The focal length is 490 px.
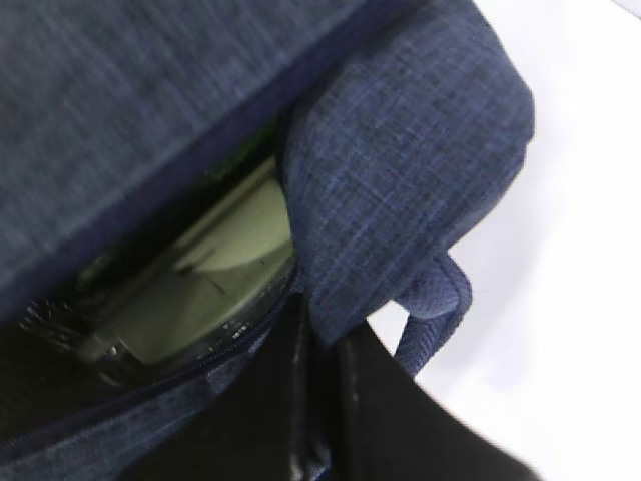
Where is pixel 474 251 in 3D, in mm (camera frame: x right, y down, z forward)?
(98, 18, 318)

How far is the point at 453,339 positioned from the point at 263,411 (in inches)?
10.28

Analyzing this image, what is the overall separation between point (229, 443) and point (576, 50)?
1.192 feet

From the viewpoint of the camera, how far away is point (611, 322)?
1.045ft

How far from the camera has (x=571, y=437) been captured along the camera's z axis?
30.9cm

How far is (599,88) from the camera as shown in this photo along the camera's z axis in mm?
337

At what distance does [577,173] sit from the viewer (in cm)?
32.9

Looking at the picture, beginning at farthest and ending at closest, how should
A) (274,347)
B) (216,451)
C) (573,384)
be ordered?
(573,384)
(274,347)
(216,451)

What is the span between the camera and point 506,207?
0.323 m

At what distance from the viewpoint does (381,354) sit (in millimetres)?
88

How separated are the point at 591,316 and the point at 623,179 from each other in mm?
93

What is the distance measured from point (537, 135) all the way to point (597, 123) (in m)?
0.043

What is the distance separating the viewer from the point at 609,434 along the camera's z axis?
311mm

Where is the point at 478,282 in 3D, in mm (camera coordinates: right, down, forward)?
(100, 38, 317)

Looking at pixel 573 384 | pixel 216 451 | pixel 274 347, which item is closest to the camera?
pixel 216 451

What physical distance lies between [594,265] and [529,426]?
4.37 inches

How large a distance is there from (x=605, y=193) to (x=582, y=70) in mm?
86

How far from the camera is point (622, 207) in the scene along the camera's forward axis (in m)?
0.328

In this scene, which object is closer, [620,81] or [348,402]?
[348,402]

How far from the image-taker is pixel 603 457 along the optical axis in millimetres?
309

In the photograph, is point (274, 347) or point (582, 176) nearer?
point (274, 347)

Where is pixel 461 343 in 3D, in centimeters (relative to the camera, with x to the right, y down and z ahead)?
(8.7, 7.6, 31.1)

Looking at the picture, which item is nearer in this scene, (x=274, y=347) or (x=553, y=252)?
(x=274, y=347)
